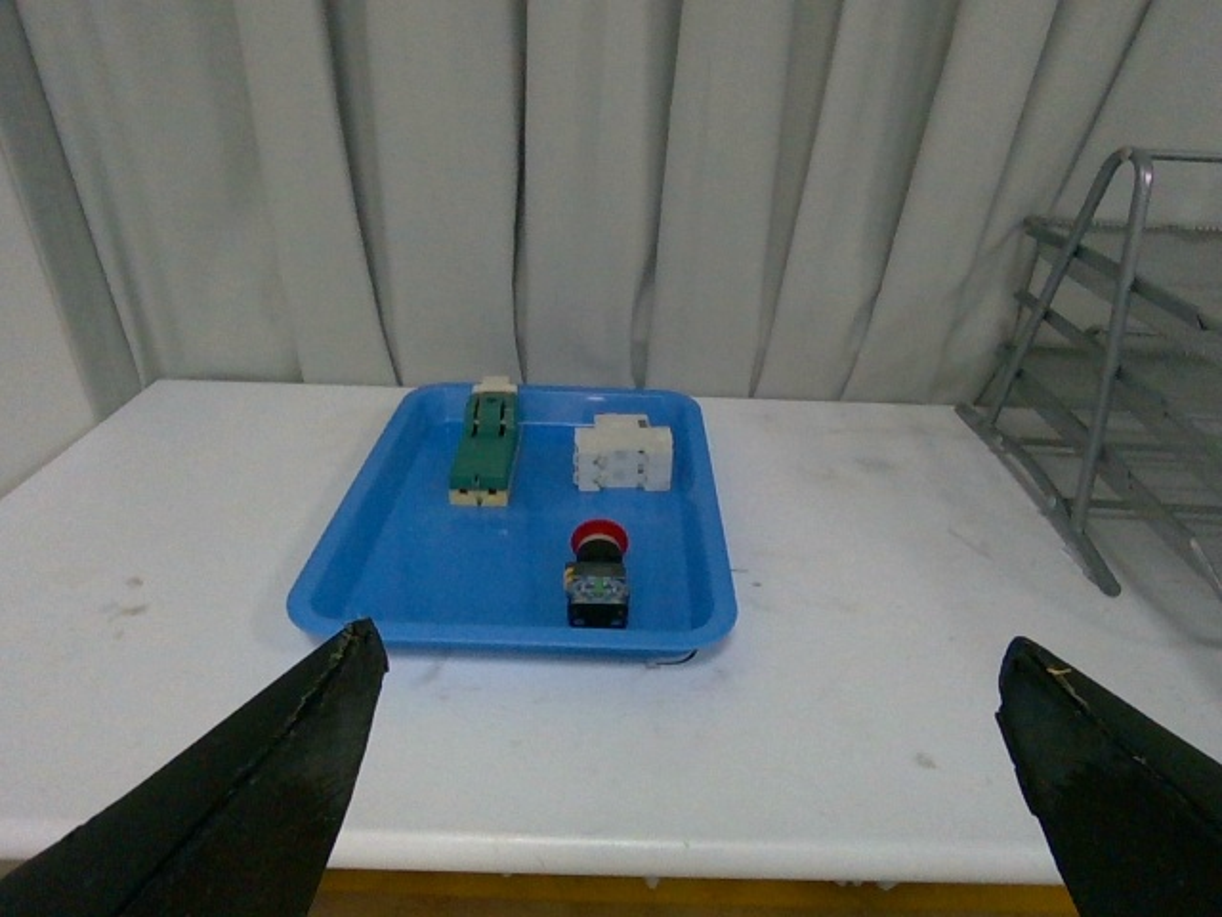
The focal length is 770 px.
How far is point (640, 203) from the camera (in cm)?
62.2
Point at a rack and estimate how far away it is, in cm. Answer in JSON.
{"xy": [1100, 409], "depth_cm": 51.9}
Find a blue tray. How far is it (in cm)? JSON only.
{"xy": [447, 577], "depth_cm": 50.7}
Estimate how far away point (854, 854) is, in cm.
35.2
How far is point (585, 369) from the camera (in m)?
0.715
